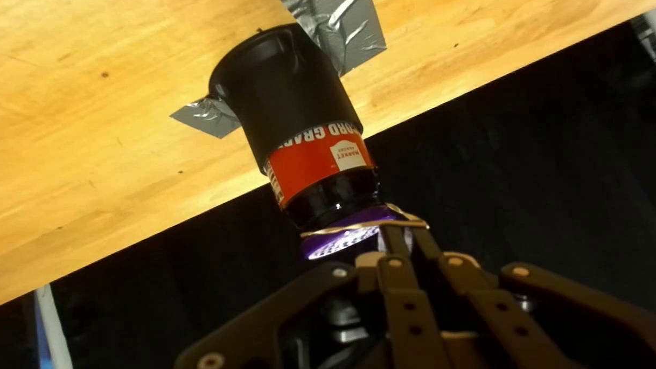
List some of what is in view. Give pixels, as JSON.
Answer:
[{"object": "thin tan rubber band", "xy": [349, 227]}]

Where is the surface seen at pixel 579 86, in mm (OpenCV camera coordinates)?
(575, -224, 901)

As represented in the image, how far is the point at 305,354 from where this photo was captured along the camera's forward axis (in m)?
0.107

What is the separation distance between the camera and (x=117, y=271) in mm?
1018

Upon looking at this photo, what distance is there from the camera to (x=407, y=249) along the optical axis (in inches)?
5.50

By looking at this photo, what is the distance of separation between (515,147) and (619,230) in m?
0.262

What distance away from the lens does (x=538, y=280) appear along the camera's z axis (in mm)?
115

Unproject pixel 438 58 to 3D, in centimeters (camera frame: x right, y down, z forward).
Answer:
(10.9, -12.4, 39.0)

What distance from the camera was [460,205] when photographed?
0.875 m

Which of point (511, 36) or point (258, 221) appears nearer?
point (511, 36)

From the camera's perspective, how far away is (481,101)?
967 millimetres

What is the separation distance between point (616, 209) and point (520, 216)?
0.184m

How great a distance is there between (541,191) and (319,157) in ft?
2.513

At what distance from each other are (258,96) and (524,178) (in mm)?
778

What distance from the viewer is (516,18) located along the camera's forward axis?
37.7cm

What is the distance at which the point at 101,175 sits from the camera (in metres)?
0.344

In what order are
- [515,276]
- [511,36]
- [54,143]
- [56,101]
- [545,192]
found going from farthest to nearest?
[545,192]
[511,36]
[54,143]
[56,101]
[515,276]

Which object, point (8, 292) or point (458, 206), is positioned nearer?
point (8, 292)
